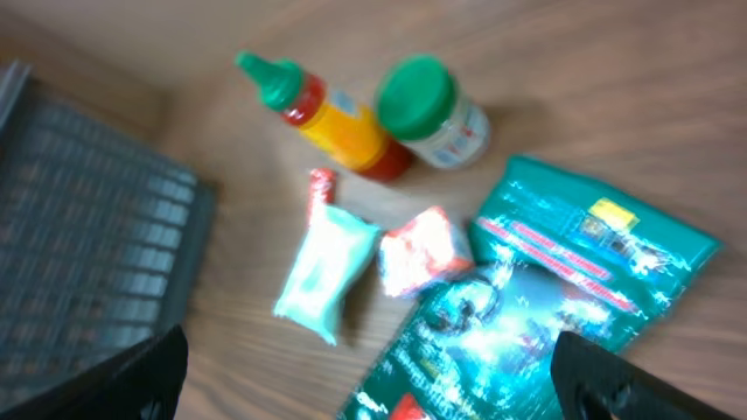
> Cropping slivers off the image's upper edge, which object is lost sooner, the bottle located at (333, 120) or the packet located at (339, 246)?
The bottle.
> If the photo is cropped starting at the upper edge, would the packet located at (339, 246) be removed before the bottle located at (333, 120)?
No.
